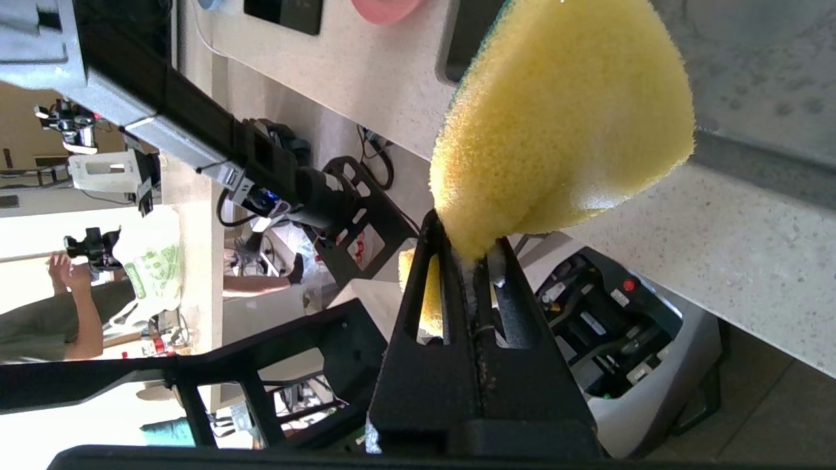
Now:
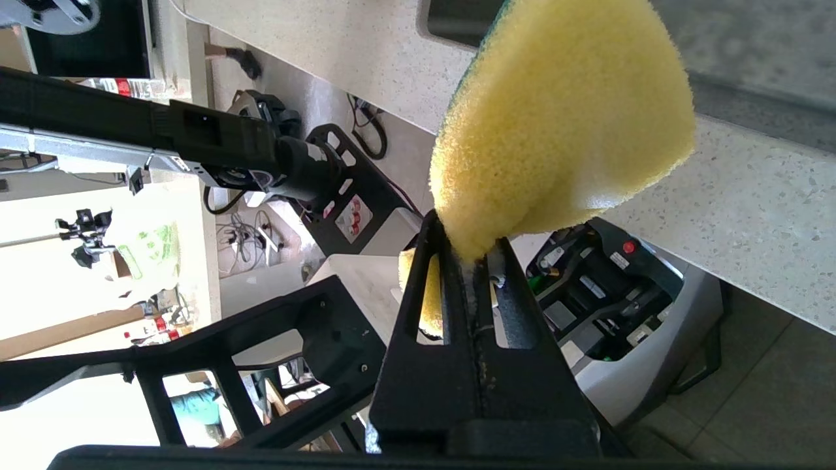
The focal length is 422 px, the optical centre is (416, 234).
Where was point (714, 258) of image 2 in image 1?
[709, 296]
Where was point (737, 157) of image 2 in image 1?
[728, 203]
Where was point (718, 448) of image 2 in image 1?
out of view
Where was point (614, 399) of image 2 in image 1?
[613, 438]
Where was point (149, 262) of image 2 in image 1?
[153, 282]
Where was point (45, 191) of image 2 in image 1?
[56, 208]
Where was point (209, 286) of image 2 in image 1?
[212, 308]
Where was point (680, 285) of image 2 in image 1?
[679, 324]
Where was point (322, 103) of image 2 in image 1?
[332, 134]
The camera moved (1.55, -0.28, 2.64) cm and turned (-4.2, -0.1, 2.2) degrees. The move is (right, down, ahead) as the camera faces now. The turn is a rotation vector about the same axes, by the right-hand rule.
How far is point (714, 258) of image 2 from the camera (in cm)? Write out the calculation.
Match in image 1: (709, 296)
Lens distortion: small
Without the rotation = (709, 296) rotated by (4.2, 0.1, -2.2) degrees = (710, 254)
Shift in x = 710 - 714 = -4 px, too small to triangulate
Depth ~ 31.4 cm
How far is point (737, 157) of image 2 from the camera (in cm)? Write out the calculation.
Match in image 1: (728, 203)
Lens distortion: small
Without the rotation = (728, 203) rotated by (4.2, 0.1, -2.2) degrees = (730, 159)
Shift in x = 730 - 737 = -7 px, too small to triangulate
Depth ~ 29.3 cm
